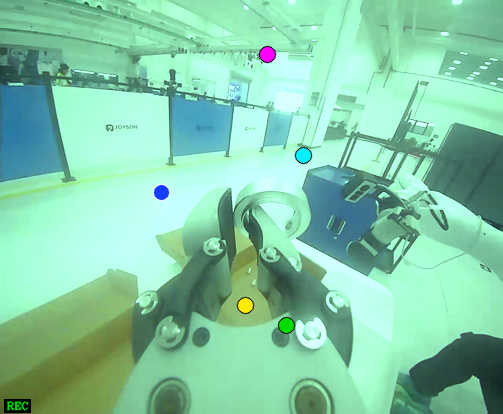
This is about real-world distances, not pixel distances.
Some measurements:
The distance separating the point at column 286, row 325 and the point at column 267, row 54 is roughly eight hundred thirty-nine centimetres.
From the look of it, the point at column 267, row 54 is six hundred forty-three centimetres from the camera.
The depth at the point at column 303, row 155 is five hundred seventy-six centimetres.
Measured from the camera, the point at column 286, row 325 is six centimetres away.
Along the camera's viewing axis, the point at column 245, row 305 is forty-eight centimetres out.
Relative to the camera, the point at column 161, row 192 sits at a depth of two hundred fifty-six centimetres.
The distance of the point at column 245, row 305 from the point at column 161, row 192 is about two hundred forty centimetres.
